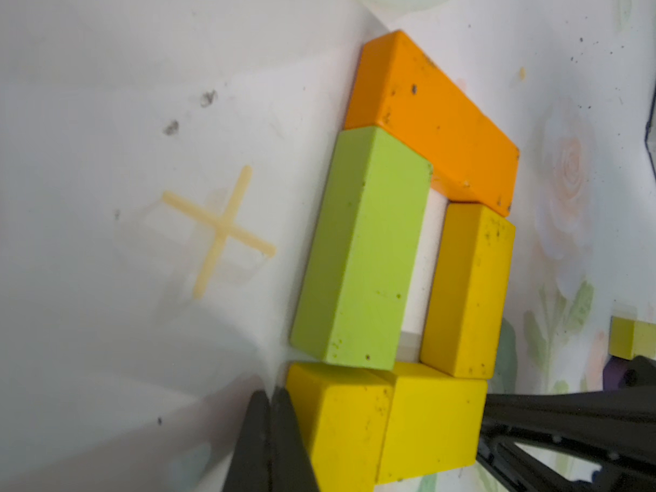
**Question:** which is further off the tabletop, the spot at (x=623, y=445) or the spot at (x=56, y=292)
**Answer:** The spot at (x=623, y=445) is higher.

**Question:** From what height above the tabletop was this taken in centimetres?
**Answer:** The camera is at 7.9 centimetres.

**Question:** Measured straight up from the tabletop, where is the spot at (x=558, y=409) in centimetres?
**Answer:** It's 2.9 centimetres up.

